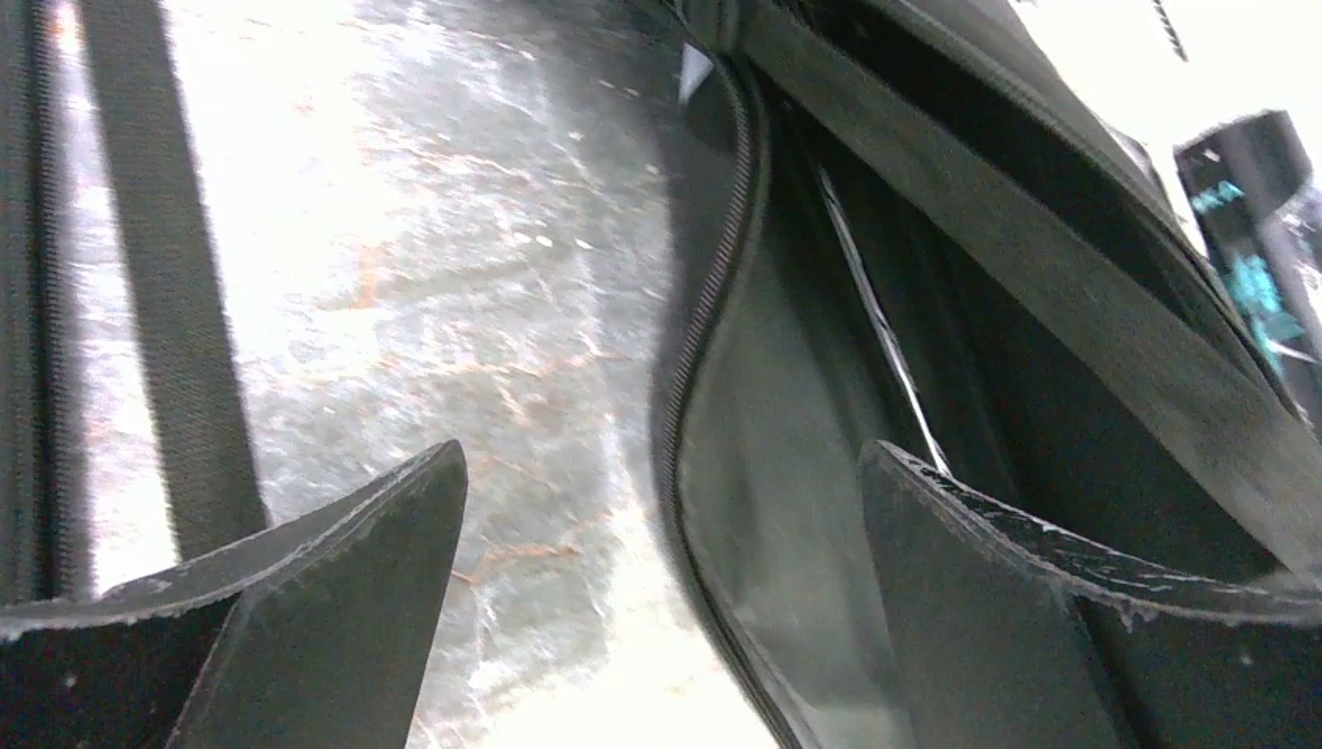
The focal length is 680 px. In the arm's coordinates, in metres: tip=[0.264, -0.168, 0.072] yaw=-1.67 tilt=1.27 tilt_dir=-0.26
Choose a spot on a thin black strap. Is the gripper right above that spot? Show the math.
Thin black strap: at (217, 514)
Spot straight below the gripper: (568, 503)
Gap right in the picture ≈ -0.089 m
Gap up in the picture ≈ -0.009 m
Picture right, in the arm's axes = (cos(yaw), sin(yaw)) = (cos(-1.67), sin(-1.67)) = (-0.099, -0.995)
Picture up, in the arm's axes = (-sin(yaw), cos(yaw)) = (0.995, -0.099)
Move = gap right × picture right + gap up × picture up = -0.089 × (-0.099, -0.995) + (-0.009) × (0.995, -0.099) = (0.000, 0.089) m
Target = tip + move = (0.264, -0.168) + (0.000, 0.089) = (0.264, -0.079) m
Distance to move = √(0.000² + 0.089²) = 0.089 m
Lined up (within 0.02 m)? 0.089 ≥ 0.02, so no
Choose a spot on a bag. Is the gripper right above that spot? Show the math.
Bag: at (989, 453)
Spot straight below the gripper: (568, 503)
Gap right in the picture ≈ 0.164 m
Gap up in the picture ≈ 0.027 m
Picture right, in the arm's axes = (cos(yaw), sin(yaw)) = (cos(-1.67), sin(-1.67)) = (-0.099, -0.995)
Picture up, in the arm's axes = (-sin(yaw), cos(yaw)) = (0.995, -0.099)
Move = gap right × picture right + gap up × picture up = 0.164 × (-0.099, -0.995) + 0.027 × (0.995, -0.099) = (0.011, -0.166) m
Target = tip + move = (0.264, -0.168) + (0.011, -0.166) = (0.275, -0.334) m
Distance to move = √(0.011² + (-0.166)²) = 0.166 m
Lined up (within 0.02 m)? 0.166 ≥ 0.02, so no
